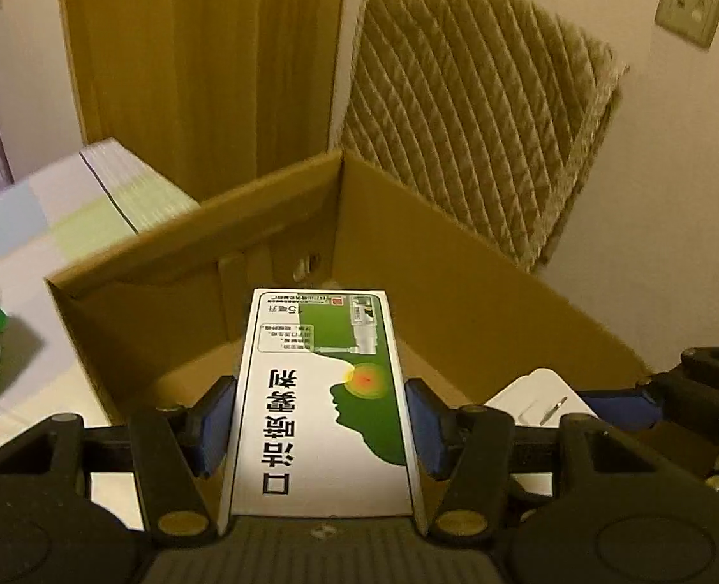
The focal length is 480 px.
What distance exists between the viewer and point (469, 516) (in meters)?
0.064

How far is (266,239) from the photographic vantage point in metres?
0.292

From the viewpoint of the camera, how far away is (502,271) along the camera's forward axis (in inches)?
9.87

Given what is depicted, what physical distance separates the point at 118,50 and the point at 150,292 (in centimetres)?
39.3

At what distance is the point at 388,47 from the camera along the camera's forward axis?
2.120ft

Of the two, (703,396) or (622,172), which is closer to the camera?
(703,396)

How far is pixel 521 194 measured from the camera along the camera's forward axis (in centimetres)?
62.0

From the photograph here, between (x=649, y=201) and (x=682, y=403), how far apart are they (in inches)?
21.60

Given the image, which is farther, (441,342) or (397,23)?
(397,23)

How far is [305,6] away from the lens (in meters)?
0.659

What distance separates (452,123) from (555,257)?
28.1 cm

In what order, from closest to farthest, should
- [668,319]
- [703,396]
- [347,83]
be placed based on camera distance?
[703,396] → [668,319] → [347,83]

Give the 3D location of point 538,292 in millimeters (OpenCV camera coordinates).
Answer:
(93, 1, 236)

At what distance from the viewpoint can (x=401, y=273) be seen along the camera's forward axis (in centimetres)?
31.9

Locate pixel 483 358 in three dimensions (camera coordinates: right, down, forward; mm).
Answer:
(80, 43, 295)

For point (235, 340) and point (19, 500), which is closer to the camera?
point (19, 500)

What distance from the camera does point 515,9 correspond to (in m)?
0.513

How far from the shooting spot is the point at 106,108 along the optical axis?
49.3 cm

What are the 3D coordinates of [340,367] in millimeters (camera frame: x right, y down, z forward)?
(-5, 21, 131)

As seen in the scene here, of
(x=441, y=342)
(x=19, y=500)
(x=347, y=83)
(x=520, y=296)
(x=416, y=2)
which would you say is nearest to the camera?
(x=19, y=500)

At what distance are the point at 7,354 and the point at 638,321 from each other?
83.6cm

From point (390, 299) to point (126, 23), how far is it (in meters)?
0.445

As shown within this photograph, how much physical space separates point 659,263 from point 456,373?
498mm
